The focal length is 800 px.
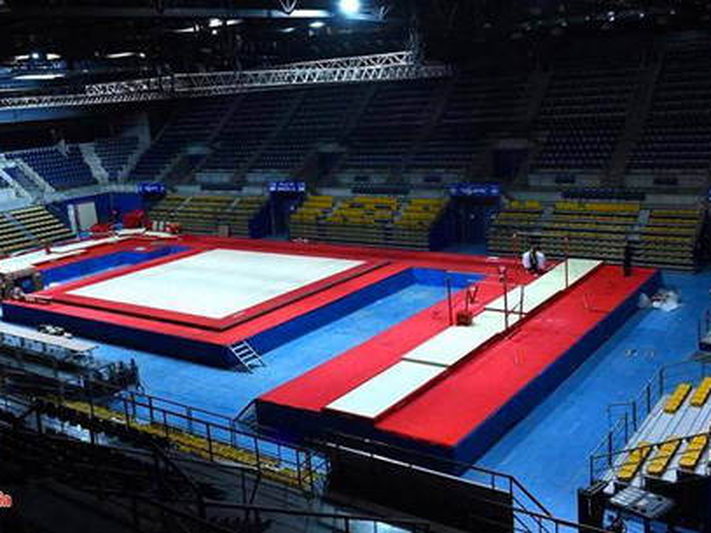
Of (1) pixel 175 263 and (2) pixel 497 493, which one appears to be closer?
(2) pixel 497 493

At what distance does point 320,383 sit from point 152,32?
12.9 meters

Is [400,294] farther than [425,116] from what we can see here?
No

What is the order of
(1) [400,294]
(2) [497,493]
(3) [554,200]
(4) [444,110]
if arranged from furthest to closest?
(4) [444,110], (3) [554,200], (1) [400,294], (2) [497,493]

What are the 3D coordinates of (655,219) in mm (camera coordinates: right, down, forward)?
(8791, -1383, 23817)

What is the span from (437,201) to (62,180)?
18.3 m

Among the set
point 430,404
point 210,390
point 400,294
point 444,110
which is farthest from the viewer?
point 444,110

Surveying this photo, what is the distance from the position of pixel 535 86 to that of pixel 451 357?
19.0m

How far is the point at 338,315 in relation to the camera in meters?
19.9

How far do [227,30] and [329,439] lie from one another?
53.0 ft

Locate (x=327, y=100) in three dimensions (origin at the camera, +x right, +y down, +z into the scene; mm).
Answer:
(-1276, -7531, 36168)

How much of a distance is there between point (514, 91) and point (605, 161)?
237 inches

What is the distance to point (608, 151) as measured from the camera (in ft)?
87.9

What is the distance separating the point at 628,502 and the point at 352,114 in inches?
1066

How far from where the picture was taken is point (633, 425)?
42.0 ft

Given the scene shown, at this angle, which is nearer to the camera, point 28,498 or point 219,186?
point 28,498

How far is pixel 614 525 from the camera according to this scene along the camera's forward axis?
910 centimetres

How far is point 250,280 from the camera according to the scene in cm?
2226

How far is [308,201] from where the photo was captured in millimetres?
30901

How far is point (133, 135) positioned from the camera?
40568mm

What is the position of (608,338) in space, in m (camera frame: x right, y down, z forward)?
(5.41, 1.53, 17.35)

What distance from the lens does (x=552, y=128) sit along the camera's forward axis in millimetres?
28707

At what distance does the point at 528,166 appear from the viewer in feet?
90.9
